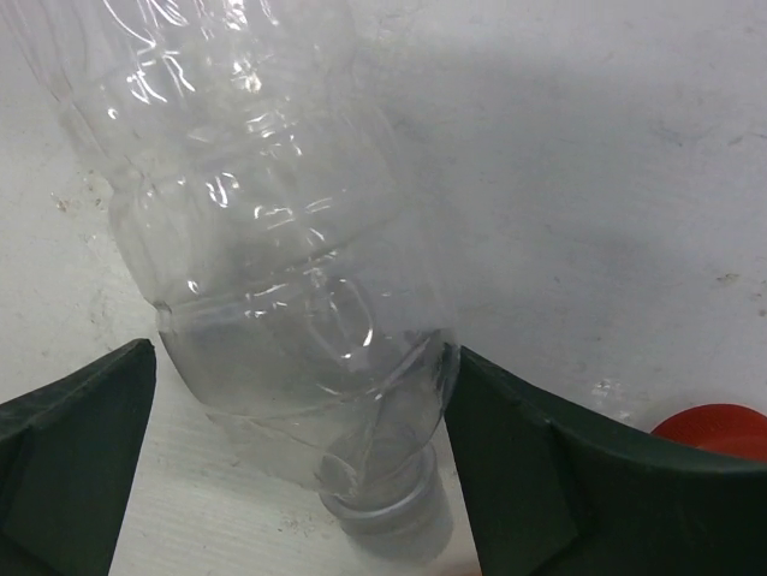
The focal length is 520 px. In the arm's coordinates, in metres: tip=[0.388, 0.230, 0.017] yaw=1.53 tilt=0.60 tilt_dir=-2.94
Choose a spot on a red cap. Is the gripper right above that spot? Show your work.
Red cap: at (732, 432)
Going straight down, the gripper lands at: (295, 350)
Offset right in the picture ~ 0.120 m
Offset up in the picture ~ -0.017 m
Picture right, in the arm's axes = (cos(yaw), sin(yaw)) = (cos(1.53), sin(1.53)) = (0.041, 0.999)
Picture up, in the arm's axes = (-sin(yaw), cos(yaw)) = (-0.999, 0.041)
Move = offset right * picture right + offset up * picture up = 0.120 * (0.041, 0.999) + (-0.017) * (-0.999, 0.041) = (0.022, 0.119) m
Goal = tip + move = (0.388, 0.230) + (0.022, 0.119) = (0.410, 0.349) m
Distance to move = sqrt(0.022**2 + 0.119**2) = 0.121 m
Lined up (within 0.02 m)? 0.121 >= 0.02, so no
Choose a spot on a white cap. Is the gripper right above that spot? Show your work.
White cap: at (390, 510)
Going straight down, the gripper lands at: (295, 350)
Offset right in the picture ~ 0.029 m
Offset up in the picture ~ -0.056 m
Picture right, in the arm's axes = (cos(yaw), sin(yaw)) = (cos(1.53), sin(1.53)) = (0.041, 0.999)
Picture up, in the arm's axes = (-sin(yaw), cos(yaw)) = (-0.999, 0.041)
Move = offset right * picture right + offset up * picture up = 0.029 * (0.041, 0.999) + (-0.056) * (-0.999, 0.041) = (0.057, 0.027) m
Goal = tip + move = (0.388, 0.230) + (0.057, 0.027) = (0.445, 0.257) m
Distance to move = sqrt(0.057**2 + 0.027**2) = 0.063 m
Lined up (within 0.02 m)? 0.063 >= 0.02, so no
